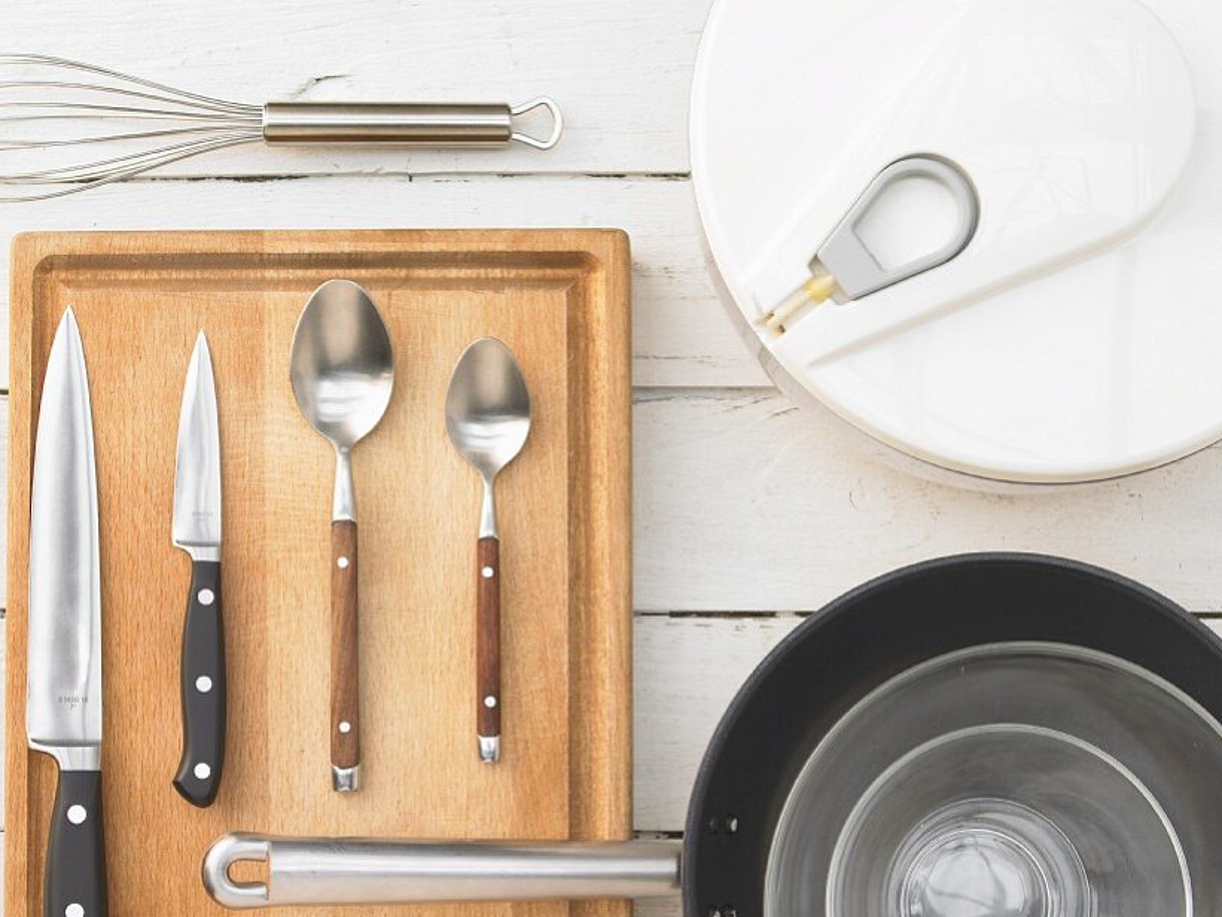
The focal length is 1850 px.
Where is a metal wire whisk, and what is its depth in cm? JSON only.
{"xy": [134, 128], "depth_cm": 82.1}
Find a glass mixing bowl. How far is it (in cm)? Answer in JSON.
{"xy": [1029, 913], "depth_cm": 76.9}
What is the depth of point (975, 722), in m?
0.759
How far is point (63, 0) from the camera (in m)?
0.821
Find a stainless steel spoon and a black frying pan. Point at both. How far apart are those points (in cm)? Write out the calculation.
Stainless steel spoon: pixel (344, 420), depth ~ 79.4 cm
Black frying pan: pixel (768, 776), depth ~ 74.3 cm
Difference across the image ~ 22.9 cm
Depth difference = 79.4 - 74.3 = 5.1 cm
Total distance = sqrt(difference across the image**2 + depth difference**2) = sqrt(22.9**2 + 5.1**2) = 23.5 cm
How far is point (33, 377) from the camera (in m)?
0.802
